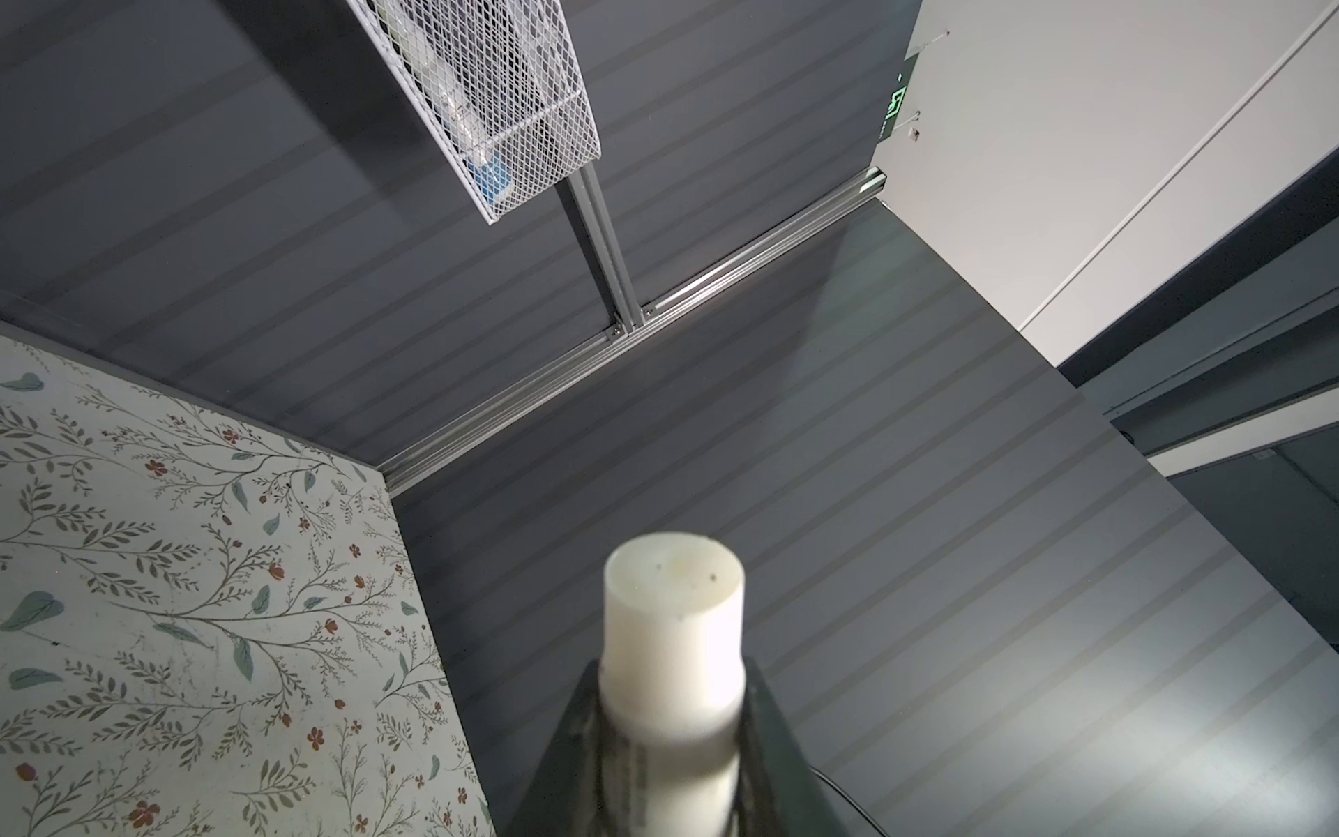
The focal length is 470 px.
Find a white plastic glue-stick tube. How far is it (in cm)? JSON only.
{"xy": [671, 667], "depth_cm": 6.8}
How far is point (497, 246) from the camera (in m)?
0.546
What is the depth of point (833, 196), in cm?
78.7
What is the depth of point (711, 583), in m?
0.071
